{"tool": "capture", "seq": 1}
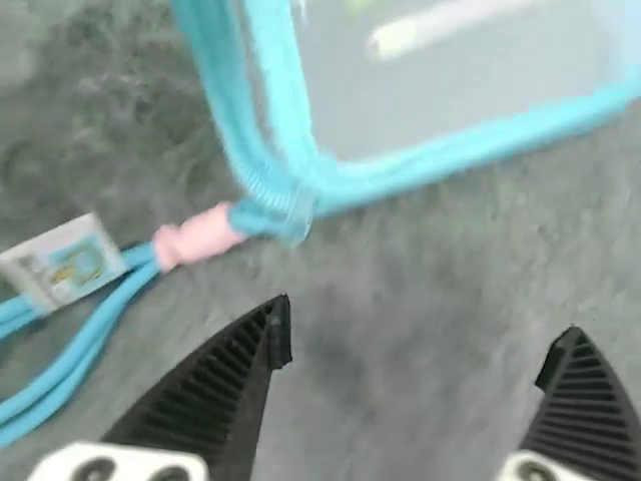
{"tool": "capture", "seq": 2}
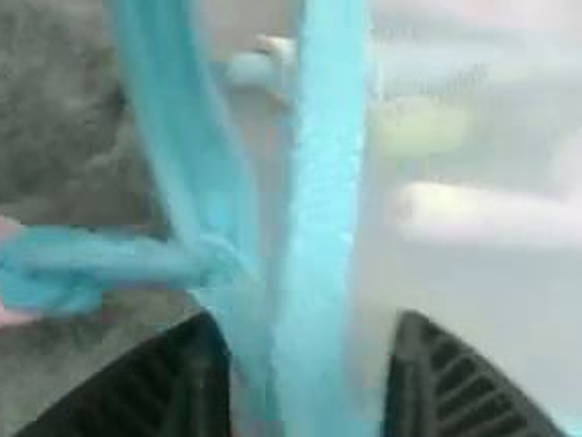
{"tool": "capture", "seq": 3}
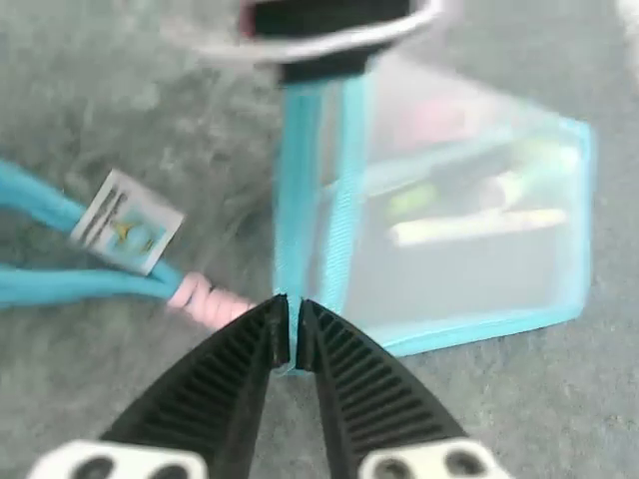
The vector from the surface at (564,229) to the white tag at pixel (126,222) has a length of 0.283m.
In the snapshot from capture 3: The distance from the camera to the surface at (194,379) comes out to 0.095m.
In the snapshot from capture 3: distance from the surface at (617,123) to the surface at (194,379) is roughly 0.399m
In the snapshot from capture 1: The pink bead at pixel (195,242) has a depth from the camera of 0.172m.
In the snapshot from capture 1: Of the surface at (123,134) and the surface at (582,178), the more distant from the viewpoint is the surface at (582,178).
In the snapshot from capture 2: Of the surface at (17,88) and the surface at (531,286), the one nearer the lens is the surface at (17,88).
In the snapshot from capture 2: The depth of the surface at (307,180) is 0.132m.
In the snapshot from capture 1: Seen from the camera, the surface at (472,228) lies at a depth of 0.218m.
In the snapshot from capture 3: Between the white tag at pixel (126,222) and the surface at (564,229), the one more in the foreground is the white tag at pixel (126,222).
